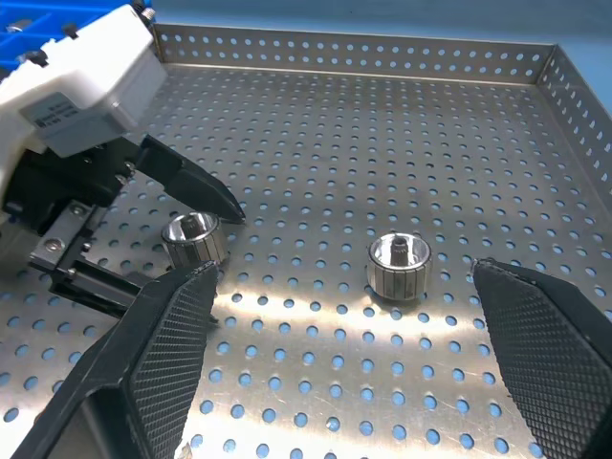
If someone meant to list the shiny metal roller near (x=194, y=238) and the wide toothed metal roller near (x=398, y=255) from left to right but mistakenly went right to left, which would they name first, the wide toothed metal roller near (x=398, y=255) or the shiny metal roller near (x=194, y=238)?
the wide toothed metal roller

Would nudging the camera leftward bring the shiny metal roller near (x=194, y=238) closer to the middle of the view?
yes

